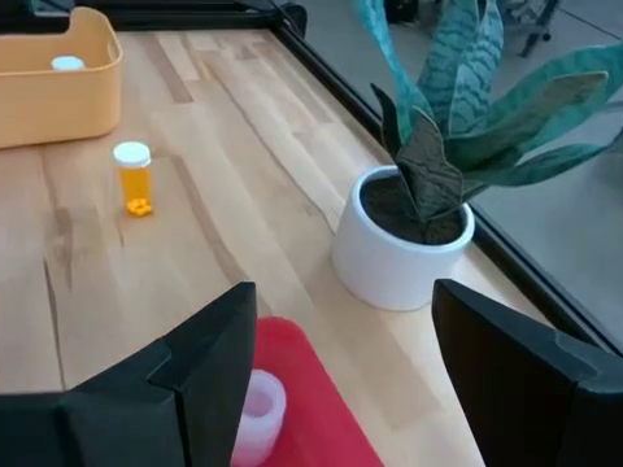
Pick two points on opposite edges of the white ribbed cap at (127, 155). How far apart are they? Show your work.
Real span ≈ 2.6 cm
Edge pixels: (113, 155), (149, 155)
Span in the image = 149 − 113 = 36 px
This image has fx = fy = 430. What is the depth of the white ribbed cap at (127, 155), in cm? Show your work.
Distance from the camera = focal length × real span / span in the image = 430 × 2.6 / 36 = 31.1 cm
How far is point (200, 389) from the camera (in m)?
0.065
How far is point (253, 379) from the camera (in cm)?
21.4
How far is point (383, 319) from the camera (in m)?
0.330
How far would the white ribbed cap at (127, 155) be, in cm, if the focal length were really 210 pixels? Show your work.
Distance from the camera = focal length × real span / span in the image = 210 × 2.6 / 36 = 15.2 cm
